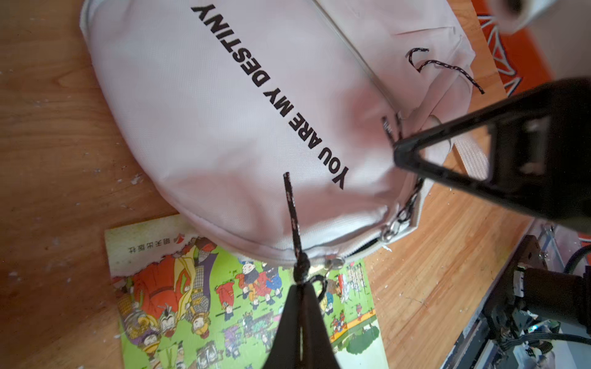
(1) Now determine: the surface at column 448, row 29 or the surface at column 70, row 216, which is farther from the camera?
Solution: the surface at column 448, row 29
(2) Now determine: the surface at column 461, row 255 or the surface at column 221, row 151, which is farther from the camera?
Solution: the surface at column 461, row 255
(3) Now determine: the surface at column 357, row 28 or the surface at column 537, row 235, which is farther from the camera?
Solution: the surface at column 537, row 235
(4) Distance between the surface at column 70, row 216 and the surface at column 537, row 235 please
Solution: 25.4 inches
(5) Can you tell how far the surface at column 520, row 74 is from the camera?
Solution: 18.0 inches
